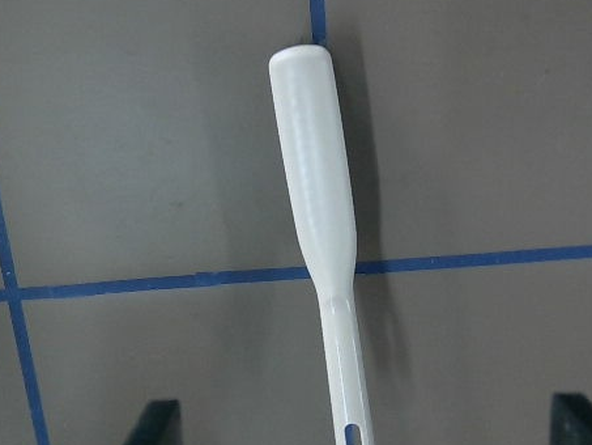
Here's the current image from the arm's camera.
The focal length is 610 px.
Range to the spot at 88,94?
418 mm

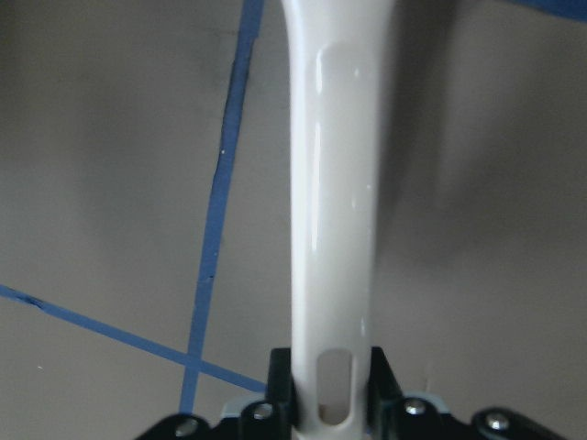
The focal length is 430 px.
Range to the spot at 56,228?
262 mm

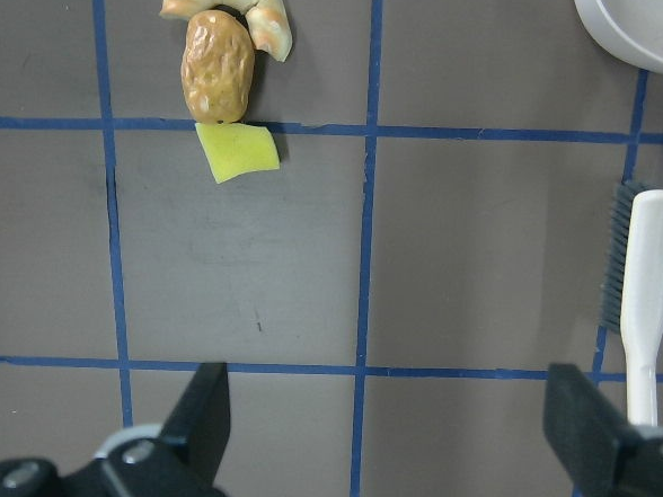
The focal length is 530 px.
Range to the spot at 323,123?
476 mm

